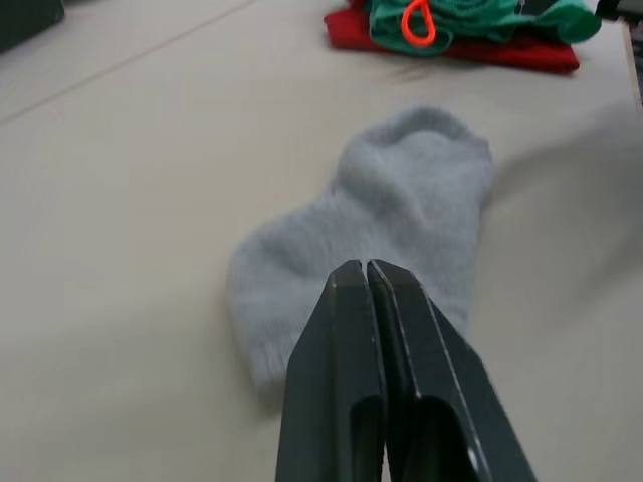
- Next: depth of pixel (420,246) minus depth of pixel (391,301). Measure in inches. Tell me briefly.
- Estimated 3.7 inches.
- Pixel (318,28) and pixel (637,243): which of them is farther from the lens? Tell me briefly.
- Pixel (318,28) is the more distant one.
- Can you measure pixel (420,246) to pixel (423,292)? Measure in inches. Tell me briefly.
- Just about 3.7 inches.
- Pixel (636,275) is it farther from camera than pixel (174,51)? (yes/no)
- no
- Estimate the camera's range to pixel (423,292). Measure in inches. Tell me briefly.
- Roughly 2.9 inches.
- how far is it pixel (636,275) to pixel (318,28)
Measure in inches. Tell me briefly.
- Close to 13.5 inches.
